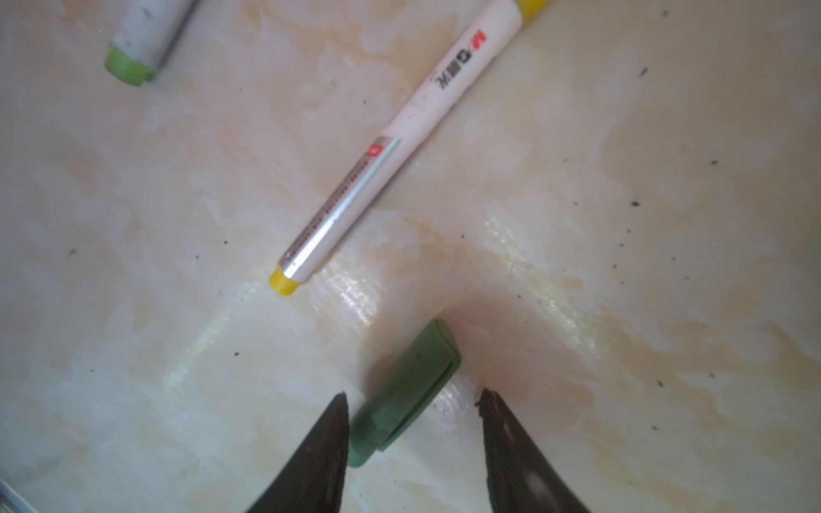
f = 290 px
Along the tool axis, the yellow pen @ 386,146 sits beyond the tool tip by 2.1 cm.
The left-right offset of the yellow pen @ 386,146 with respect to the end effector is 0.7 cm left.
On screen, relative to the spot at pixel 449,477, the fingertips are higher.
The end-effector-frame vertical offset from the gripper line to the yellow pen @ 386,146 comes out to 7.4 cm up.
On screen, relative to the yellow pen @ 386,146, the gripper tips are lower.
